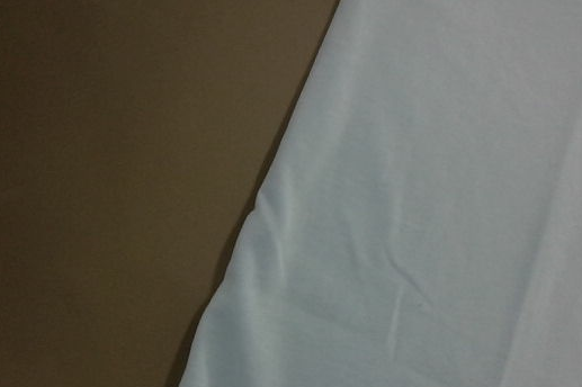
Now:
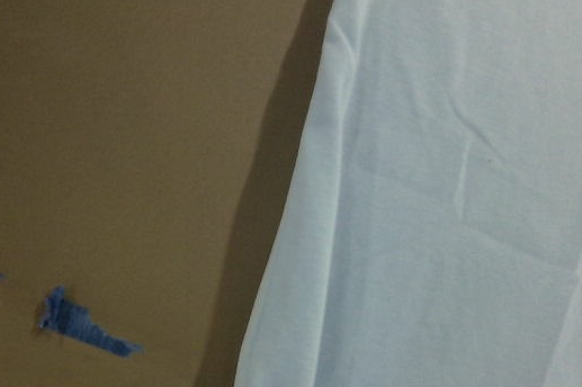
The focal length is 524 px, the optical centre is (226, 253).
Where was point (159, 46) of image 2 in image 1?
[132, 205]
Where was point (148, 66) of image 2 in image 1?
[121, 222]
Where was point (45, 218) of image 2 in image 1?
[21, 359]
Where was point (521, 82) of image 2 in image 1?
[450, 234]
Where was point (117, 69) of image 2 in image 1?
[94, 225]
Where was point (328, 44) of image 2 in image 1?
[280, 202]
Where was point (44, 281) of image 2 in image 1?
out of view
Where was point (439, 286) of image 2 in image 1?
out of view
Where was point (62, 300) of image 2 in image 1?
out of view
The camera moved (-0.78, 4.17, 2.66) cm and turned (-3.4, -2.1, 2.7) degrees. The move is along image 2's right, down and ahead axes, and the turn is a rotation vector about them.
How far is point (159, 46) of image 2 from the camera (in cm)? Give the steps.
Match in image 1: (132, 205)
Lens distortion: small
Without the rotation = (132, 205) rotated by (3.4, 2.1, -2.7) degrees = (148, 178)
Shift in y = 178 - 46 = 132 px
Pixels from centre = 178 - 253 = -75 px
Depth = (focal length · move down - pixels from centre · move ahead) / shift = (524 · 4.17 - (-75) · 2.66) / 132 = (2185.08 - (-199.5)) / 132 = 2384.58 / 132 = 18.1 cm
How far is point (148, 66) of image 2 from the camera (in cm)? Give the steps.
Match in image 1: (121, 222)
Lens distortion: small
Without the rotation = (121, 222) rotated by (3.4, 2.1, -2.7) degrees = (138, 196)
Shift in y = 196 - 66 = 130 px
Pixels from centre = 196 - 253 = -57 px
Depth = (focal length · move down - pixels from centre · move ahead) / shift = (524 · 4.17 - (-57) · 2.66) / 130 = (2185.08 - (-151.62)) / 130 = 2336.7 / 130 = 18.0 cm
